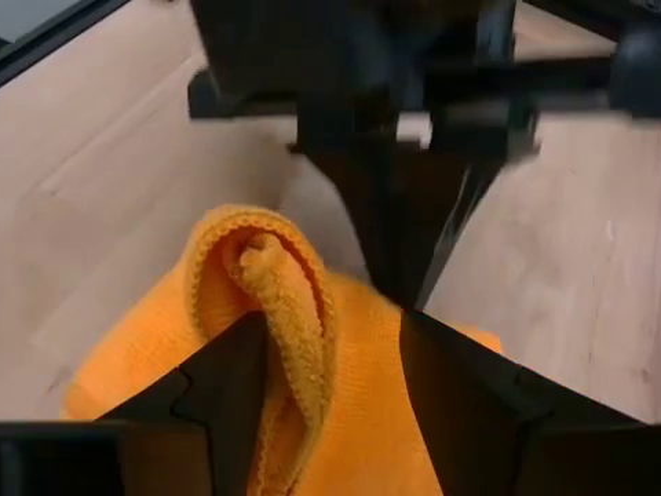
what is distance of the point at (609, 225) to the camera
Answer in a sentence. It's about 0.243 metres away.
Along the viewing direction, how far away is the point at (72, 334)? Tell me briefly. About 0.155 metres from the camera.
Which is nearest the camera out of the point at (51, 223) and the point at (132, 128)? Tell me briefly. the point at (51, 223)
Work out whether the point at (35, 318) or the point at (215, 156) is the more distant one. Answer in a sentence. The farther one is the point at (215, 156).
What distance separates the point at (35, 318) from the point at (35, 313)? Tell me briefly. Around 0.002 metres.
Work out how far the point at (35, 313) is from the camera's viewpoint. Tell me briefly. Roughly 0.156 metres.
